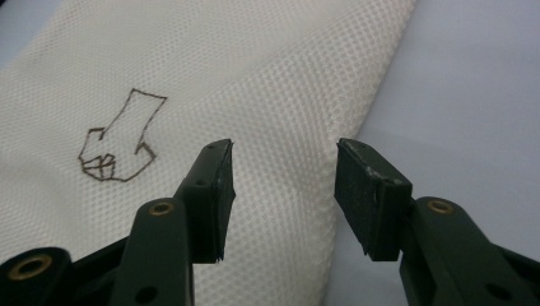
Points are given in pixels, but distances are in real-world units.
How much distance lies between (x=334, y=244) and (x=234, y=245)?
4.0 centimetres

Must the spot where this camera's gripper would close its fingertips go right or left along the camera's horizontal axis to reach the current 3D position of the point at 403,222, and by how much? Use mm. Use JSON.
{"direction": "right", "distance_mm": 27}

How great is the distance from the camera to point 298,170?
119 mm

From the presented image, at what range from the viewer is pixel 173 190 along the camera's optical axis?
15.5 centimetres

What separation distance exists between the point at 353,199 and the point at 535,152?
97mm

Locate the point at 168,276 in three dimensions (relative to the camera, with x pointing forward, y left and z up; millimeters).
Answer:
(51, 19, -23)

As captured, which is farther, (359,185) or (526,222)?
(526,222)

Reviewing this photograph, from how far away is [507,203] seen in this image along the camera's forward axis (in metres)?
0.117

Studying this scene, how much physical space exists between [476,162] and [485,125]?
2.0 cm

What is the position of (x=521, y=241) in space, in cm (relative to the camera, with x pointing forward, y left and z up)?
(11.1, -10.2, -3.6)

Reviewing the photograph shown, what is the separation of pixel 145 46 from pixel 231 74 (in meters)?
0.090

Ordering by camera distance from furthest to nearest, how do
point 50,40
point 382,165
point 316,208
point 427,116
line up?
point 50,40 → point 427,116 → point 316,208 → point 382,165

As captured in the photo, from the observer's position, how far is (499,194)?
0.391 feet

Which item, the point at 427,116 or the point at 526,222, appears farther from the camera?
the point at 427,116

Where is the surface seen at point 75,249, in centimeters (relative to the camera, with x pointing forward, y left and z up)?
(15.7, 11.1, -5.5)

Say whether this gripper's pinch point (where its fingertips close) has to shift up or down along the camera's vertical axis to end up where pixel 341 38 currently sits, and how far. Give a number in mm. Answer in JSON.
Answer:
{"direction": "up", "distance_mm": 66}

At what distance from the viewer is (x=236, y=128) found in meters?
0.150

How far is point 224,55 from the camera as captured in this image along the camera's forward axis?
0.607 ft

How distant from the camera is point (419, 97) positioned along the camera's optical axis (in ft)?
0.471

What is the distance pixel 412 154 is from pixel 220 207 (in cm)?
10.1

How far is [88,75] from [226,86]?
131 mm

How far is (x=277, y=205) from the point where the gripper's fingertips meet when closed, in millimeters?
17

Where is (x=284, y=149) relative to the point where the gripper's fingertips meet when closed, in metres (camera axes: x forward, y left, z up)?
(0.013, 0.002, 0.008)

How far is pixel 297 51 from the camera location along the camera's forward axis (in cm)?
15.1

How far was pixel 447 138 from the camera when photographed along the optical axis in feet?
0.434

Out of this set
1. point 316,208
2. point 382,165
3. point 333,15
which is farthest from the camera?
point 333,15

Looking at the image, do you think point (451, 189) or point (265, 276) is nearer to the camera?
point (265, 276)
